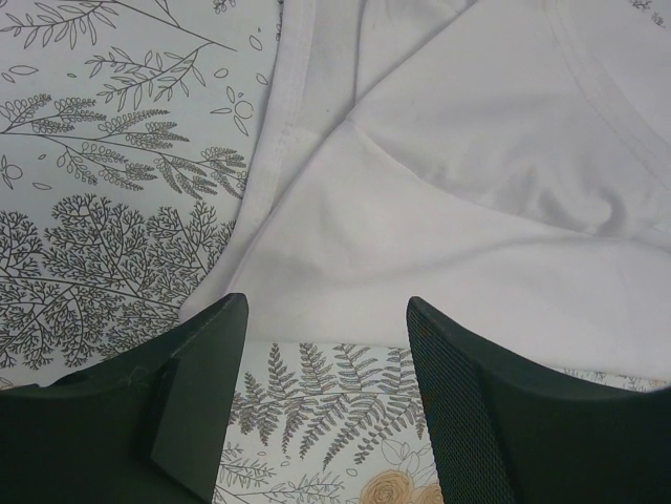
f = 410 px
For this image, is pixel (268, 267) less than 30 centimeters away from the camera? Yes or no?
yes

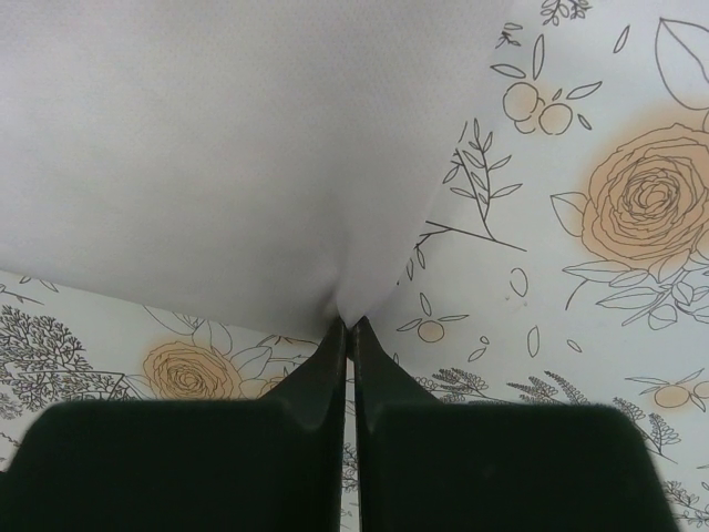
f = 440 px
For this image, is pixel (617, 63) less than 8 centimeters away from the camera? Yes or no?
no

